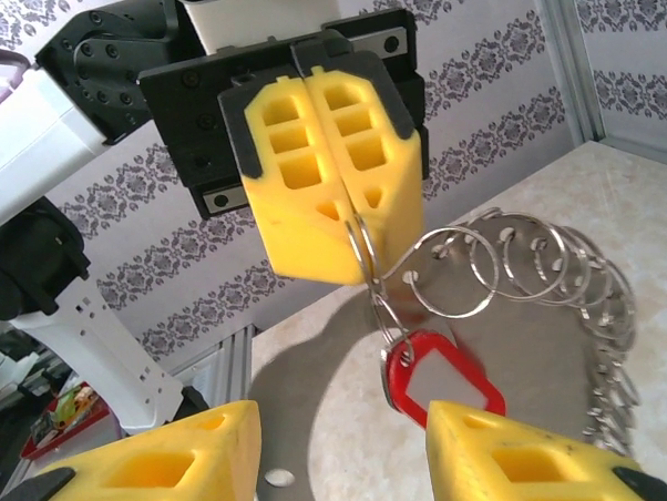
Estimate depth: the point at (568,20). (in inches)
26.9 inches
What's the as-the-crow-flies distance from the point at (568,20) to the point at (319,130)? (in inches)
29.6 inches
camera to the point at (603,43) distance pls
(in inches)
25.9 inches
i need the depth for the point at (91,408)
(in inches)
35.8 inches
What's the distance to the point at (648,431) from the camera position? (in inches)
14.3 inches
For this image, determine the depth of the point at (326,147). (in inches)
4.7 inches
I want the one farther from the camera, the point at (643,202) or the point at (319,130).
the point at (643,202)
